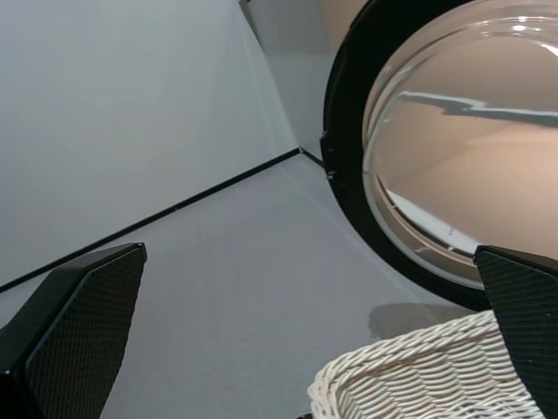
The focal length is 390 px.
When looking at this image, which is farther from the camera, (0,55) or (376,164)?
(0,55)

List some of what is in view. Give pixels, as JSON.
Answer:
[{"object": "round glass door", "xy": [479, 134]}]

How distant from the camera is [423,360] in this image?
0.258m

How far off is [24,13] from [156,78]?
49.2 centimetres

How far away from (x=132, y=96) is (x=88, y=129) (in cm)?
23.4

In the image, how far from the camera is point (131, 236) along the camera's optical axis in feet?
5.589

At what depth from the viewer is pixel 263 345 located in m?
0.859

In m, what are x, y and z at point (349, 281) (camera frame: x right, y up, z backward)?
(0.172, -0.176, -0.954)

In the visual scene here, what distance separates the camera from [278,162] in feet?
6.174

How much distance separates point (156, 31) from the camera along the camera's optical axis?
1.519 metres

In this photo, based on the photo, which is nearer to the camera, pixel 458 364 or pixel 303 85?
pixel 458 364

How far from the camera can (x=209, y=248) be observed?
4.425 feet

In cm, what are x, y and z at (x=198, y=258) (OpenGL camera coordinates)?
(-27.3, -16.6, -131.1)

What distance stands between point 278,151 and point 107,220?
2.826 feet

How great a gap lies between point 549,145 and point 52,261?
6.420ft

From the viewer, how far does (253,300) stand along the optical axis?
1.014m

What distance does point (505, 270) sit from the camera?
92 mm

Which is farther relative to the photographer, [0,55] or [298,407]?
[0,55]
